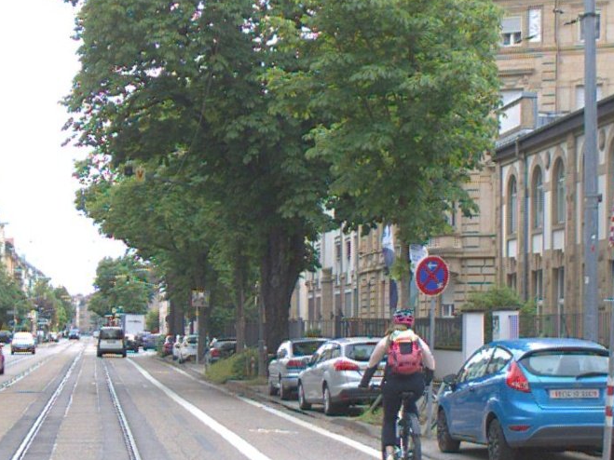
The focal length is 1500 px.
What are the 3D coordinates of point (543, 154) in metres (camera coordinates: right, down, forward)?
(8.12, -2.45, 52.71)

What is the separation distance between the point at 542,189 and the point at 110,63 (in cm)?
1844

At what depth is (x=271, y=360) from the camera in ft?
146

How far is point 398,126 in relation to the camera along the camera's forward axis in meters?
27.4

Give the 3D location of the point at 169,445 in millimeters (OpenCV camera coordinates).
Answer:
(-1834, 2730, 19861)

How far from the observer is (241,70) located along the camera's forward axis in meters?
41.6

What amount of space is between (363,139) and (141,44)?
19.6 m

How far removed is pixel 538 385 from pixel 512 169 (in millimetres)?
39678

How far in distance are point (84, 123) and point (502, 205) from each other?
1689 centimetres

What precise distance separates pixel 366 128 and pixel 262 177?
55.7 feet

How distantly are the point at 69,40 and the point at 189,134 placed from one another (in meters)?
5.03

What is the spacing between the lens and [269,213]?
43.1 m

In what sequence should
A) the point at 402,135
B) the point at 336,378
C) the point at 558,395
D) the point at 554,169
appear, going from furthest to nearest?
the point at 554,169 → the point at 336,378 → the point at 402,135 → the point at 558,395

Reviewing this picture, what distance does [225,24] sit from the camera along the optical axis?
40625 millimetres

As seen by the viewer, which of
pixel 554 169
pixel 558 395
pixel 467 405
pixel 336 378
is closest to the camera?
pixel 558 395

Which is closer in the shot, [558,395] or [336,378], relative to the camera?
[558,395]

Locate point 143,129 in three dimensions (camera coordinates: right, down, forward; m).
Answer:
(-5.26, -3.06, 48.45)

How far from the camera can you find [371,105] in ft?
88.2

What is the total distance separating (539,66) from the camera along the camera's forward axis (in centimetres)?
6731

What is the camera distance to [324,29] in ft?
85.4

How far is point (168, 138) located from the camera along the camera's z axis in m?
46.2

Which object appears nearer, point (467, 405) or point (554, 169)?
point (467, 405)
